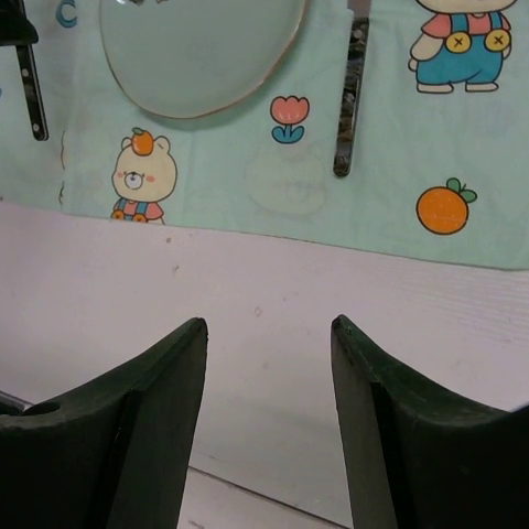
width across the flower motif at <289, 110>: 31 mm
